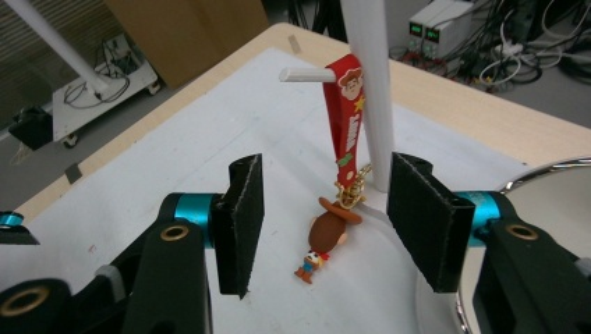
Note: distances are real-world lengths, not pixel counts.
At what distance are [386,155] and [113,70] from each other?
2.209 m

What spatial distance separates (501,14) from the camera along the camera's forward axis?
1178 millimetres

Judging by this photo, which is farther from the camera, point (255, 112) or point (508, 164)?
point (255, 112)

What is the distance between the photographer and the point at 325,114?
0.358m

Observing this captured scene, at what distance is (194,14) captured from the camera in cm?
160.6

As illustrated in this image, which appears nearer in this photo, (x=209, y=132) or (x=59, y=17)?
(x=209, y=132)

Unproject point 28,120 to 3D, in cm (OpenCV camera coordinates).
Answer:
(-155.7, -27.1, 175.7)

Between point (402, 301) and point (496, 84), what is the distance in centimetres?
115.7

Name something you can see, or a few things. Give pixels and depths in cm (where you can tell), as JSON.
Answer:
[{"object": "upright white post", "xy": [370, 91], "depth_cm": 17.6}, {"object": "short white peg", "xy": [304, 73], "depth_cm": 15.1}, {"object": "keychain", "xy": [342, 202], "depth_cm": 25.4}, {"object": "round shiny metal bowl", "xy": [551, 230]}]

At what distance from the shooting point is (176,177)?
1.227ft

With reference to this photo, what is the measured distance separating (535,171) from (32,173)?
2220 mm

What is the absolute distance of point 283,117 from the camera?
37.9 centimetres

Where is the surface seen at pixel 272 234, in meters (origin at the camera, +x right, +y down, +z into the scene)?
(-0.021, 0.064, 0.284)

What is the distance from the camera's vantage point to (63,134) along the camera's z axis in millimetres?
1684

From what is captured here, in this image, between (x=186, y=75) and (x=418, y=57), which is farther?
(x=186, y=75)

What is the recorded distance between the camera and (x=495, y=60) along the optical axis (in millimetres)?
1157

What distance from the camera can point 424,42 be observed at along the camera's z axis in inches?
49.24

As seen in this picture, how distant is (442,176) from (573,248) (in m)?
0.110
